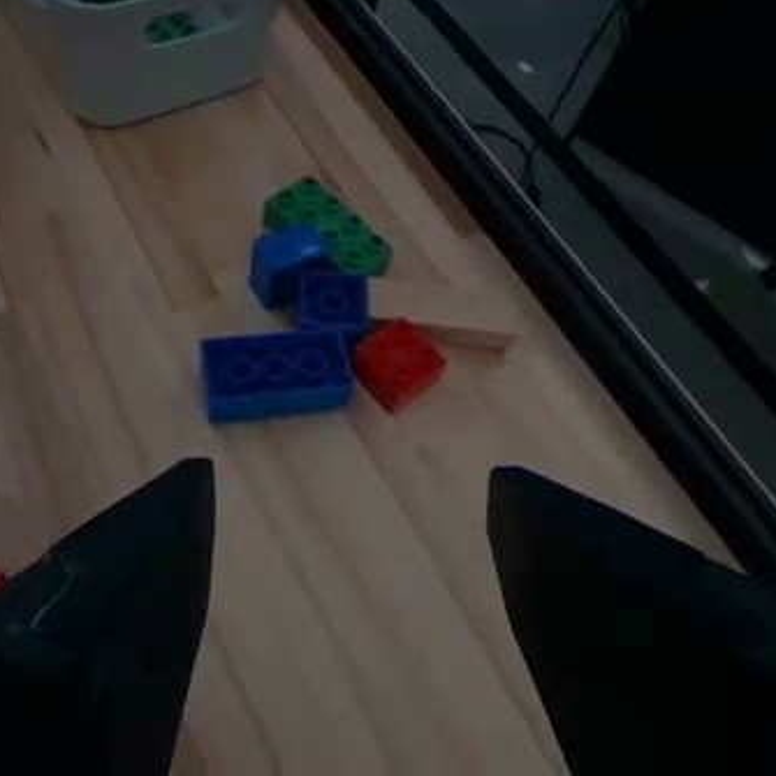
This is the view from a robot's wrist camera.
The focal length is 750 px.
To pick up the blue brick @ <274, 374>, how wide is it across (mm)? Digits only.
37
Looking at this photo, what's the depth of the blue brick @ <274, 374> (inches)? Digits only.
13.2
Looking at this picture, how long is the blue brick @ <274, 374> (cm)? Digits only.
6.4
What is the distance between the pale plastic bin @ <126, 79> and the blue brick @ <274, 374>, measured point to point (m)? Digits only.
0.183
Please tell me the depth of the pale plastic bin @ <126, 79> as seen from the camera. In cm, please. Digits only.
39.6
